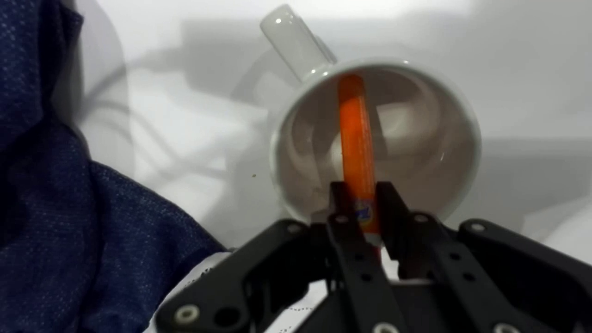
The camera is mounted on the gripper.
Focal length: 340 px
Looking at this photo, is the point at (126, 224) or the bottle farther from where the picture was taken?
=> I can't find the bottle in this picture.
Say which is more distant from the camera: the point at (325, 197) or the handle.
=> The point at (325, 197) is deeper.
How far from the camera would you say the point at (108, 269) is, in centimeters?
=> 30.4 cm.
